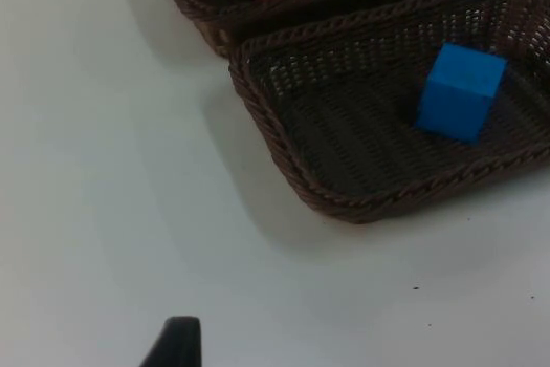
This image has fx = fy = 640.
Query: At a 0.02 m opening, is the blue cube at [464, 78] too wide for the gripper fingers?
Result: yes
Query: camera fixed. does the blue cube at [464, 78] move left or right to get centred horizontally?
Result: left
